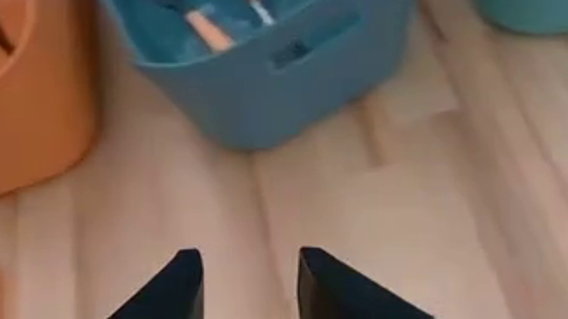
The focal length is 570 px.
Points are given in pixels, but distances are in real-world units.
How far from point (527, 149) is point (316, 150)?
122mm

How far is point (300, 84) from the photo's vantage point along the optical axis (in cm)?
32.8

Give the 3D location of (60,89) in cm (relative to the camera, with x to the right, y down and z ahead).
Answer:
(-14.9, -4.7, 36.0)

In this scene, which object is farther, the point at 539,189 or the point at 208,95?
the point at 539,189

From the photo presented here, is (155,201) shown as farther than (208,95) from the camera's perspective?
Yes

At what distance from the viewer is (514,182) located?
0.339 meters

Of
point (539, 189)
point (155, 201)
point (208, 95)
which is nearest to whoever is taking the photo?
point (208, 95)

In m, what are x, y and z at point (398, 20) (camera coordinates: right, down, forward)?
(0.063, -0.079, 0.334)

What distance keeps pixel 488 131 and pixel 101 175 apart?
26.2 cm

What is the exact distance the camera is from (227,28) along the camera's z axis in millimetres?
444

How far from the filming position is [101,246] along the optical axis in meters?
0.375

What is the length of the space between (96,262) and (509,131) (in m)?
0.273

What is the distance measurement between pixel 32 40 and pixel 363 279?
0.294m

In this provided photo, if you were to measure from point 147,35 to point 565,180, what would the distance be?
0.310 m

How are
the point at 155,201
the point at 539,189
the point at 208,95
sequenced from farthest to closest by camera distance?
the point at 155,201, the point at 539,189, the point at 208,95

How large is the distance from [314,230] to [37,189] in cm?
21.7

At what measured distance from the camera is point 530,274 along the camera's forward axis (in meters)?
0.313

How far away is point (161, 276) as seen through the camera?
0.290 feet

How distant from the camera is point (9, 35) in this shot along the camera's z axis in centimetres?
50.5

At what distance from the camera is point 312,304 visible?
97 mm

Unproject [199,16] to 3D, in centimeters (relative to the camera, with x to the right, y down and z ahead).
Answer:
(-6.9, -11.5, 45.1)

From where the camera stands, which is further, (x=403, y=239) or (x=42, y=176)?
(x=42, y=176)

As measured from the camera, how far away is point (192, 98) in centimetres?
30.8
